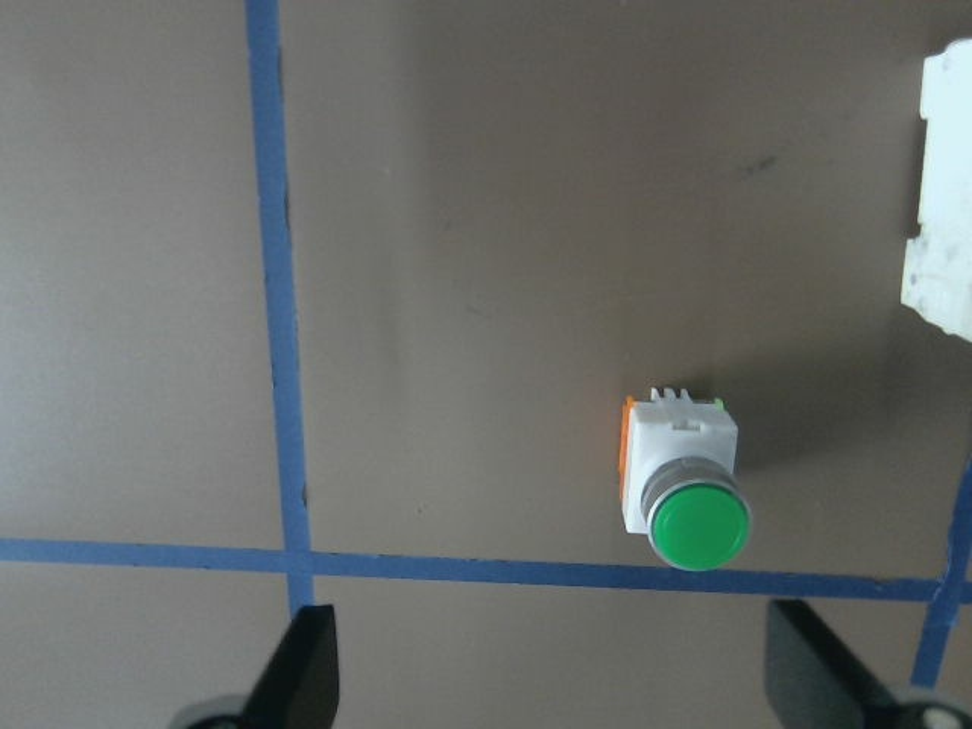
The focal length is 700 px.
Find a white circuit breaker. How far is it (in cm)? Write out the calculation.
Position in the image: (946, 196)
Edge pixels: (936, 56), (936, 325)
Apparent size = 325 - 56 = 269 px
Real size ≈ 7.8 cm
Depth = focal length * real size / apparent size = 700 * 7.8 / 269 = 20.3 cm
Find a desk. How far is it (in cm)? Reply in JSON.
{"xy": [457, 275], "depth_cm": 23.2}
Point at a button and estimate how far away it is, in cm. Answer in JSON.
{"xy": [691, 491], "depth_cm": 18.4}
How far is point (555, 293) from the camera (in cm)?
23.2
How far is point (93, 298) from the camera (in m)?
0.242
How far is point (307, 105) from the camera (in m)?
0.220
